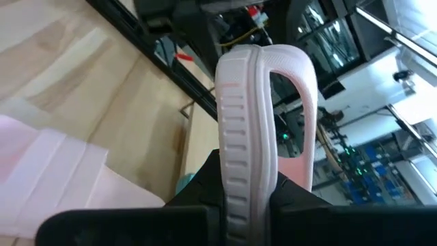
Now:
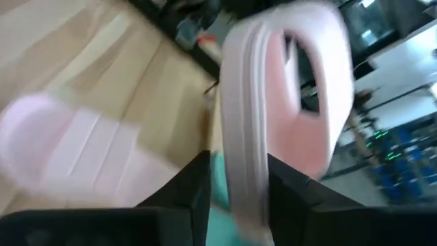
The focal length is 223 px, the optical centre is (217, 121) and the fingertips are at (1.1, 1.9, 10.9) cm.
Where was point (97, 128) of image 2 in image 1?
[62, 150]
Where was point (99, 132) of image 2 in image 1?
[63, 154]
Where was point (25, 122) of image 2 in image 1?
out of view
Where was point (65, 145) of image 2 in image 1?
[21, 169]
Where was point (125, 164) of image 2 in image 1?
[91, 188]
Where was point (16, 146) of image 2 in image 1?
out of view
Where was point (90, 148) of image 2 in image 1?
[52, 172]
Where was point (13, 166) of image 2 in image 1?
out of view
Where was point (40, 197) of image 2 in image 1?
out of view
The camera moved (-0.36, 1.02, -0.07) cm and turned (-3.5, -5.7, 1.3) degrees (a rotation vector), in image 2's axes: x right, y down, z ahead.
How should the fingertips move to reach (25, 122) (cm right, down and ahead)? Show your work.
Same point in image 1: out of view, so can't triangulate
Estimated depth ≈ 22.0 cm
Right of the camera ≈ -19.2 cm
Down from the camera ≈ 0.1 cm
Offset = (right, down, depth) - fingertips = (-19.2, 0.1, 22.0) - (1.1, 1.9, 10.9) = (-20.3, -1.8, 11.1) cm
Would the fingertips close on that exact spot? no
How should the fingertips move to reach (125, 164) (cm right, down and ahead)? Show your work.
Same point in image 1: (91, 188)
Lens distortion: small
Corrected for the turn = (91, 188) rotated by (3.5, 5.7, -1.3) degrees = (122, 173)
Parallax in y = 173 - 164 = 9 px, too small to triangulate
Estimated depth ≈ 24.5 cm
Right of the camera = (x - centre x) × depth / focal length = (125 - 217) × 24.5 / 223 = -10.1 cm
Down from the camera = (y - centre y) × depth / focal length = (164 - 121) × 24.5 / 223 = 4.7 cm
Offset = (right, down, depth) - fingertips = (-10.1, 4.7, 24.5) - (1.1, 1.9, 10.9) = (-11.2, 2.8, 13.6) cm
Would the fingertips close on that exact spot? no
